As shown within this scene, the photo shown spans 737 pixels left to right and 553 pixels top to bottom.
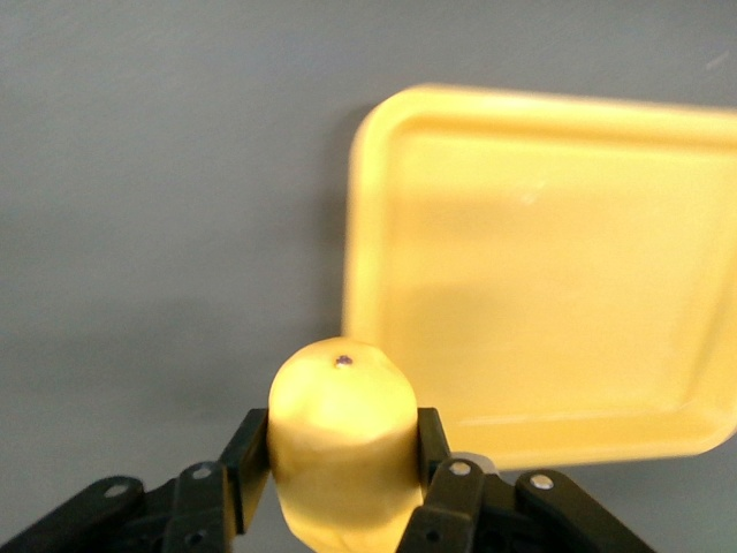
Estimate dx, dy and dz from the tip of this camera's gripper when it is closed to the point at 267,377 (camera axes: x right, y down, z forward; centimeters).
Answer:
(-6.3, 0.5, 15.0)

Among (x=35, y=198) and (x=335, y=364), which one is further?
(x=35, y=198)

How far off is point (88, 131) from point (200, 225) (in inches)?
3.04

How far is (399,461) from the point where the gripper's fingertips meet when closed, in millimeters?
37

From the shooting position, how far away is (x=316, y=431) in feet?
0.42

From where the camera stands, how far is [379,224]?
10.48 inches

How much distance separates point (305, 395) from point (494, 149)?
21.2 centimetres

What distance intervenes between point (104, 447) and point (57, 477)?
0.04 m

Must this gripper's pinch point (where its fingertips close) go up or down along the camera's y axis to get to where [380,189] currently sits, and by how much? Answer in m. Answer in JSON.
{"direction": "up", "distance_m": 0.115}

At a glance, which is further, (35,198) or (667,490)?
(667,490)

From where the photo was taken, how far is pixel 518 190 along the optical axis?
0.960 feet

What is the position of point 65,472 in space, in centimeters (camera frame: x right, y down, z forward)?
(-21.9, 13.7, 31.5)

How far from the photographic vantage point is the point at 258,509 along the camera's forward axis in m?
0.35

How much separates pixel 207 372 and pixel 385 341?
12.4 centimetres

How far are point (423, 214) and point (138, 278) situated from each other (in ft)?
0.60

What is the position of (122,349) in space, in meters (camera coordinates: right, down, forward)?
(-0.164, 0.045, 0.292)

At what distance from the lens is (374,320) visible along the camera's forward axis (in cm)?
29.3

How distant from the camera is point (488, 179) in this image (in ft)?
0.94

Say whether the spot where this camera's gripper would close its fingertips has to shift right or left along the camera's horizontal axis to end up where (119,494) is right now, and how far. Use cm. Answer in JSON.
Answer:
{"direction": "left", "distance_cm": 4.9}

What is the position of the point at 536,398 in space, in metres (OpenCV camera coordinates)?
(0.130, 0.092, 0.352)

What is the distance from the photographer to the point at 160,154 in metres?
0.26

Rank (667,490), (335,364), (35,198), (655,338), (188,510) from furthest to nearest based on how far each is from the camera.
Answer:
(667,490) → (655,338) → (35,198) → (335,364) → (188,510)

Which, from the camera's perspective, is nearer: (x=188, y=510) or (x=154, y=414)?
(x=188, y=510)

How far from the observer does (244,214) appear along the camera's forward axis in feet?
0.90

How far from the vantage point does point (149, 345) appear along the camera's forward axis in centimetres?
29.3

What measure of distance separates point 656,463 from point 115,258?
1.558 feet

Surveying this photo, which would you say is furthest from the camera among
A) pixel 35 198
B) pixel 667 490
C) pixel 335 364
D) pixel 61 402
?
pixel 667 490
